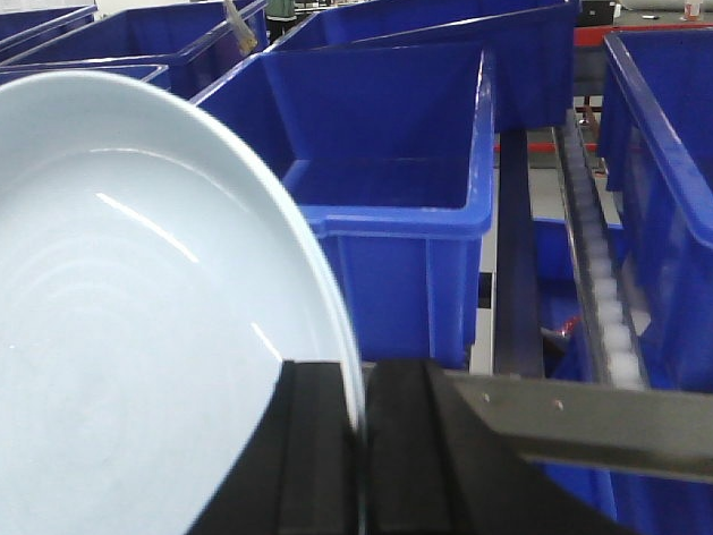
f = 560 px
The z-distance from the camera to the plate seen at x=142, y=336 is 6.3 in.
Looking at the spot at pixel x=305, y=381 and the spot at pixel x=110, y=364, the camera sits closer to the spot at pixel x=305, y=381.
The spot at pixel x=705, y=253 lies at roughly 15.1 in from the camera.
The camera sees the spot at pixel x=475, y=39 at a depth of 30.0 in.
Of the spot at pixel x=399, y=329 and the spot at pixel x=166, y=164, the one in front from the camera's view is the spot at pixel x=166, y=164.
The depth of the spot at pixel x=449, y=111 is 32.2 in.
